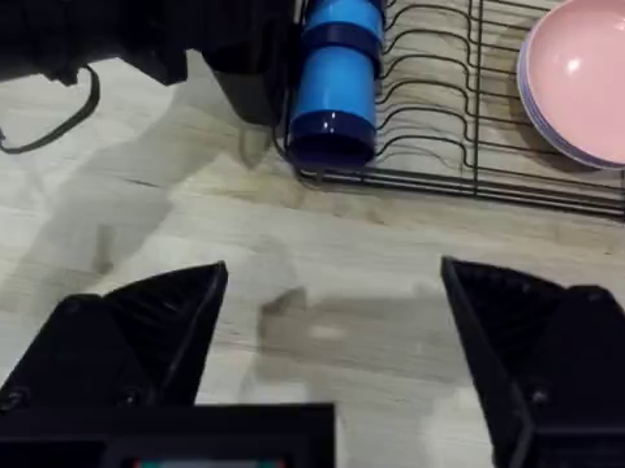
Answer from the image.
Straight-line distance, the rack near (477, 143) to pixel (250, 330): 11.4 inches.
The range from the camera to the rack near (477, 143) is 18.8 inches.
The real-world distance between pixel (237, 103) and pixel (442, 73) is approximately 8.9 inches.
